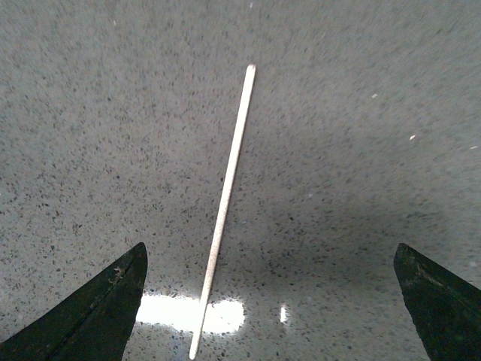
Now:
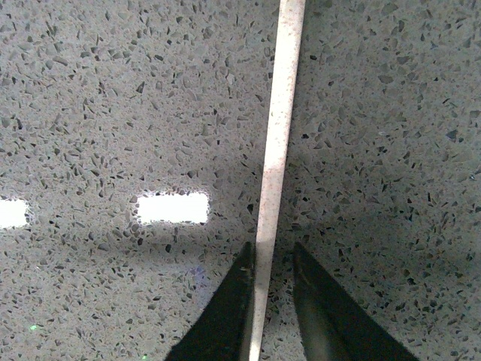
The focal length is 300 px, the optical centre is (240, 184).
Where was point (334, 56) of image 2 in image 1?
[258, 123]
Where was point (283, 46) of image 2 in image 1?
[240, 117]
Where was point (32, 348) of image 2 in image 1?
[97, 246]
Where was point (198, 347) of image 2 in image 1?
on the gripper
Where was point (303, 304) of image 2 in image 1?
on the gripper
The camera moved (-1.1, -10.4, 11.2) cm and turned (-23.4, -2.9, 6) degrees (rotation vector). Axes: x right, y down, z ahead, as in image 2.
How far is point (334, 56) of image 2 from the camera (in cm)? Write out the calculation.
In image 1: (258, 123)
Lens distortion: small
Without the rotation = (258, 123) rotated by (23.4, 2.9, -6) degrees = (263, -29)
Parallax in y = -29 − 56 = -85 px
Pixels from centre = -29 − 184 = -213 px
Depth = (focal length × move down − pixels from centre × move ahead) / parallax = (300 × (-10.4) − (-213) × 11.2) / (-85) = (-3120 − (-2385.6)) / (-85) = -734.4 / (-85) = 8.6 cm
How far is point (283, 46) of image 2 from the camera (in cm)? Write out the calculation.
In image 1: (240, 117)
Lens distortion: small
Without the rotation = (240, 117) rotated by (23.4, 2.9, -6) degrees = (241, -34)
Parallax in y = -34 − 46 = -80 px
Pixels from centre = -34 − 184 = -218 px
Depth = (focal length × move down − pixels from centre × move ahead) / parallax = (300 × (-10.4) − (-218) × 11.2) / (-80) = (-3120 − (-2441.6)) / (-80) = -678.4 / (-80) = 8.5 cm
